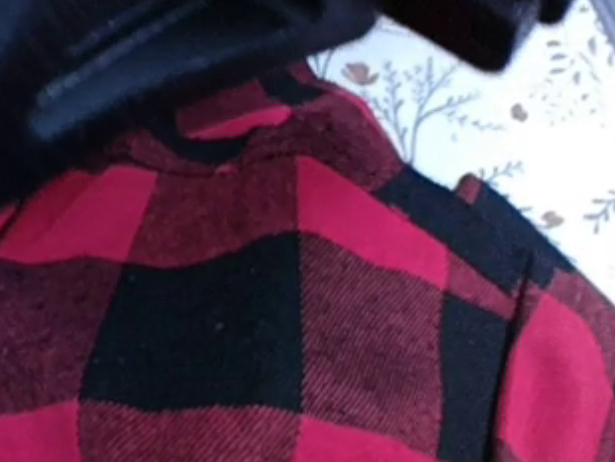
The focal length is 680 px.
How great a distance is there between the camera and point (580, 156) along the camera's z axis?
220 millimetres

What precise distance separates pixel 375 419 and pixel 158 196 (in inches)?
2.86

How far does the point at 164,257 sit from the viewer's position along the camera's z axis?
145 mm

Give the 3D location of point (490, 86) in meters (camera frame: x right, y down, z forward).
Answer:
(0.065, -0.050, 0.232)

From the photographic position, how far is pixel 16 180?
87mm

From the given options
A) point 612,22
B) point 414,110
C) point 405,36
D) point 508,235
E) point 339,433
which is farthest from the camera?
point 612,22

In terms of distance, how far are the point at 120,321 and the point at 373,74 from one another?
0.424 ft

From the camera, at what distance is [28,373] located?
12.8 centimetres

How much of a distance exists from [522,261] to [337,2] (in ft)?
0.302

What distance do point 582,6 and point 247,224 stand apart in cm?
21.1

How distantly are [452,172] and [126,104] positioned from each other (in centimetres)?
13.3

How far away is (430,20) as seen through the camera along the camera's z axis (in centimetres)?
11.1

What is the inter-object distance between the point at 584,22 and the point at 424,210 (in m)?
0.162

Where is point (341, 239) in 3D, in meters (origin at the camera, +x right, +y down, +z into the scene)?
(0.007, 0.002, 0.142)

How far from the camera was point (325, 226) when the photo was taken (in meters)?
0.142

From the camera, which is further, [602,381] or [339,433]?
[602,381]

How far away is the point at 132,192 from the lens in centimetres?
15.8

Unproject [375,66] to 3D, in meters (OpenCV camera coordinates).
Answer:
(0.024, -0.055, 0.227)

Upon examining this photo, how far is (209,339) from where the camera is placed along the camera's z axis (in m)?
0.127

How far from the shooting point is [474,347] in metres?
0.148

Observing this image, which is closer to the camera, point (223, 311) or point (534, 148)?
point (223, 311)

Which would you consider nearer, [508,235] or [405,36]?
[508,235]

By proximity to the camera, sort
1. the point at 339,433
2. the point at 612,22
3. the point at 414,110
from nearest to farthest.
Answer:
the point at 339,433
the point at 414,110
the point at 612,22
